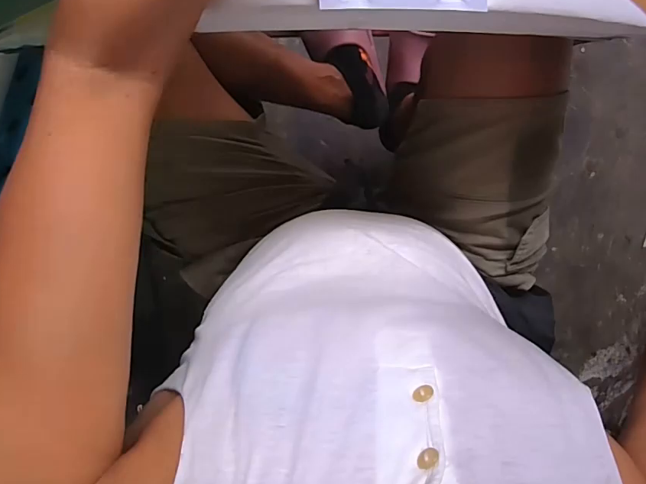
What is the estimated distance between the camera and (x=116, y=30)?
184 millimetres

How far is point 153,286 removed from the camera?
3.774 feet

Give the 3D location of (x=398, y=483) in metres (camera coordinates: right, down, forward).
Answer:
(0.034, 0.112, 0.193)

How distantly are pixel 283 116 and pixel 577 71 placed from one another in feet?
2.370

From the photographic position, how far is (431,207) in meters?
0.473

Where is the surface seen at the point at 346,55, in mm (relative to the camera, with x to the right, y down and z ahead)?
(35, -277, 662)

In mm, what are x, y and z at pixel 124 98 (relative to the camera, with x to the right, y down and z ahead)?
(-99, -69, 211)

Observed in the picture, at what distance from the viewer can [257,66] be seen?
0.560 meters

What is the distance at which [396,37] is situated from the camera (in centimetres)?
69.4

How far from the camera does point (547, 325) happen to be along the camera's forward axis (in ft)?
1.558

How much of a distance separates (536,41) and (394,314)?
262mm

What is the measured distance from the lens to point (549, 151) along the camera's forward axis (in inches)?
16.39

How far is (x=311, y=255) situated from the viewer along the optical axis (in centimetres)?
39.9

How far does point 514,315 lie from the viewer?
460mm
